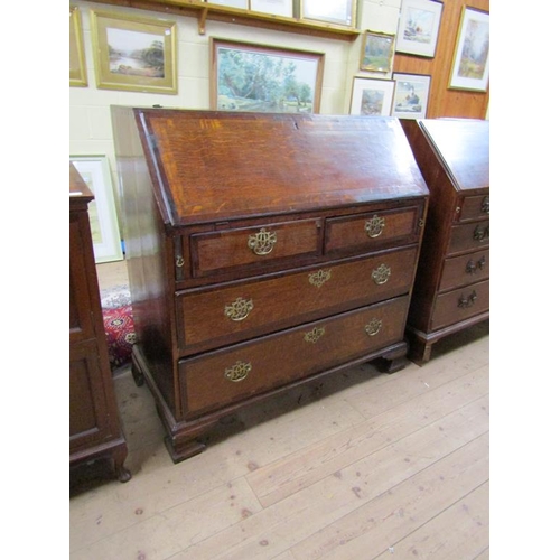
**What's the depth of the bureau side panel @ (x=145, y=254) in this frame, in metres? Leave out the unit.**
1.75

**Distance of the bureau side panel @ (x=145, y=254) relative to the drawer front @ (x=289, y=300), in metres? Leave out the unit.**
0.50

**Report the depth value at the drawer front @ (x=289, y=300). (in metres) Leave out the unit.**
1.82

**What is the depth value of pixel (x=142, y=57), in metres? Leave out the unit.**
2.69

**Estimate the camera's range to pixel (x=76, y=394). (in metres) Leave out the unit.**
1.55

**How far into the scene is pixel (x=260, y=204), counting from the camera, in metres? Leave out the unit.**
1.63

**What's the camera depth reading for pixel (x=289, y=249), in metres? Leave out the unit.**
1.73

**Using depth, how far is pixel (x=260, y=204) from pixel (x=76, y=394), in metres? Leave out the unit.**
0.78

